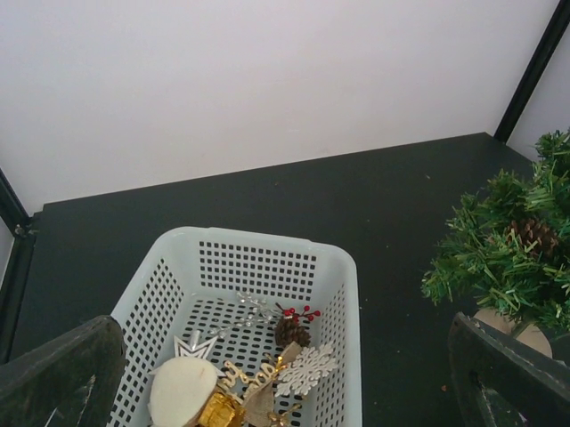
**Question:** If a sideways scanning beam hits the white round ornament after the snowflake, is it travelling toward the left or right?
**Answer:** left

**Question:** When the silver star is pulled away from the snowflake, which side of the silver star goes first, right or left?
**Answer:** left

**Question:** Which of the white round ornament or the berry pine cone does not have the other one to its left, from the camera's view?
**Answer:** the white round ornament

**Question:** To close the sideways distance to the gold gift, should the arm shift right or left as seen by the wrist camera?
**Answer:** left

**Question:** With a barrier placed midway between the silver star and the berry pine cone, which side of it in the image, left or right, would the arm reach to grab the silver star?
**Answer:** left

